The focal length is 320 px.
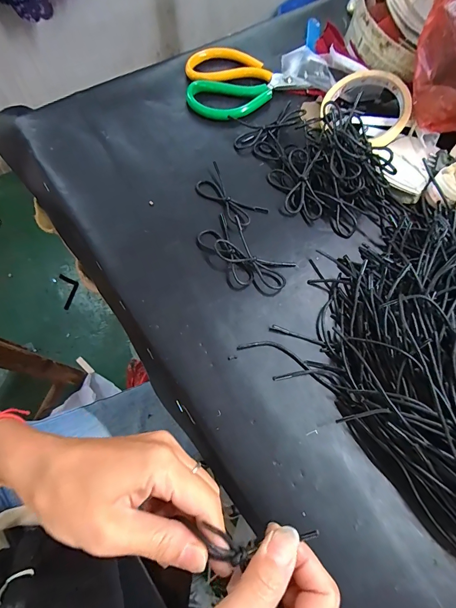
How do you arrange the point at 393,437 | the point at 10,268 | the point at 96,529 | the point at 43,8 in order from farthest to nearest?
the point at 10,268 → the point at 43,8 → the point at 393,437 → the point at 96,529

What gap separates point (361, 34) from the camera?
370 millimetres

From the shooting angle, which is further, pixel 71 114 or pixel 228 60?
pixel 228 60

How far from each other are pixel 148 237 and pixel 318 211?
0.570ft

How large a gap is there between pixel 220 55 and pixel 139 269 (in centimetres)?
29.8

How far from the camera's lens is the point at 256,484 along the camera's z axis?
251 mm

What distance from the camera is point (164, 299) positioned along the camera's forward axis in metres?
0.294

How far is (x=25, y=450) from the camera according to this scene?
0.191 meters

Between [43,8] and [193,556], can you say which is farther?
[43,8]

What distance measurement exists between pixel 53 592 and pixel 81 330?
813 millimetres

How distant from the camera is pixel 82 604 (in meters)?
0.269

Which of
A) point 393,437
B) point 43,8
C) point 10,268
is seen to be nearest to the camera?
point 393,437

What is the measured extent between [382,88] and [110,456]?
0.447 meters

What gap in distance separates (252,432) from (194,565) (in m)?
0.101

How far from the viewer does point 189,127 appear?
370mm

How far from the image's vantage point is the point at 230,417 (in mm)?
266

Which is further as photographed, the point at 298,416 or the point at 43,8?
the point at 43,8

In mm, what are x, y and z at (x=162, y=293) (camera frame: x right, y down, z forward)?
(-60, -9, 295)

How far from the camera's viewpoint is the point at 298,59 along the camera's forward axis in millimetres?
388

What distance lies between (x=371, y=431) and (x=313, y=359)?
2.81 inches

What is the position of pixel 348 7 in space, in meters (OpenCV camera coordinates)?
(0.164, -0.404, 0.437)

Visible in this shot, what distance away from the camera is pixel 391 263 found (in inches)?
11.32

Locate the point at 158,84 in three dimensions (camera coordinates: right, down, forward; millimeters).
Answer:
(-84, -266, 389)
